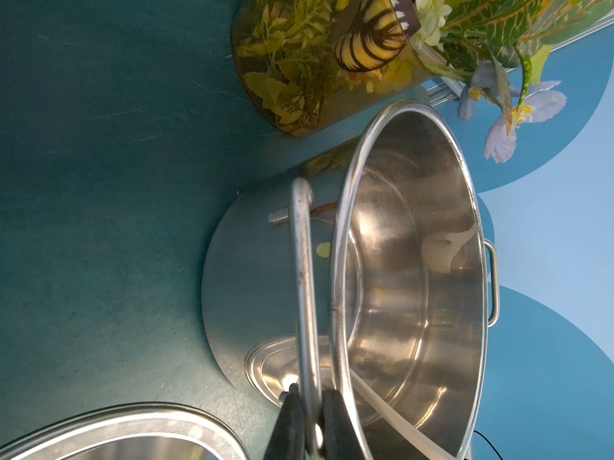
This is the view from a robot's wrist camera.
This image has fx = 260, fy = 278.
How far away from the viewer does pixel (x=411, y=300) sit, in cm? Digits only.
31
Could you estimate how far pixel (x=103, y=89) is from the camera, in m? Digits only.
0.20
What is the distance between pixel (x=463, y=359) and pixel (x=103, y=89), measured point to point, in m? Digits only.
0.39
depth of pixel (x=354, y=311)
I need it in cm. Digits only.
35
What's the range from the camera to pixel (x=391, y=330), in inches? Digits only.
13
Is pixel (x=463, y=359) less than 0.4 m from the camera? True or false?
True.
